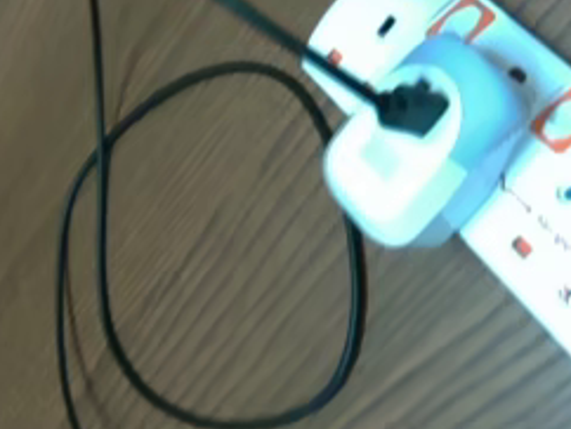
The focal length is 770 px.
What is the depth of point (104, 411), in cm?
42.6
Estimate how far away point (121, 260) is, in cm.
42.4
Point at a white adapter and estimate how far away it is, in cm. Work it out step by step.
Position in the image: (409, 180)
Opposite edges: (359, 228), (494, 67)
Size in the image = √((494 − 359)² + (228 − 67)²) = 210 px
Real size ≈ 6.7 cm
Distance = focal length × real size ÷ size in the image = 770 × 6.7 ÷ 210 = 24.6 cm
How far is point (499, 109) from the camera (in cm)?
23.4
